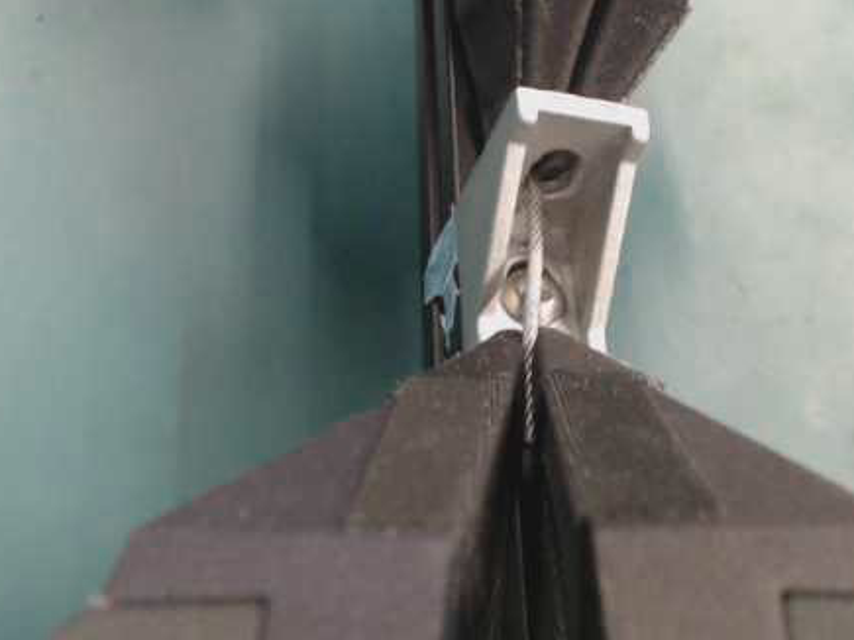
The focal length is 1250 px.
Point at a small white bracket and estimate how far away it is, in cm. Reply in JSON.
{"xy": [578, 146], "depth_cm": 16.8}
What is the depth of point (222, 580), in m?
0.065
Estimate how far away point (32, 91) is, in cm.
21.8
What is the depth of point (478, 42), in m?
0.177
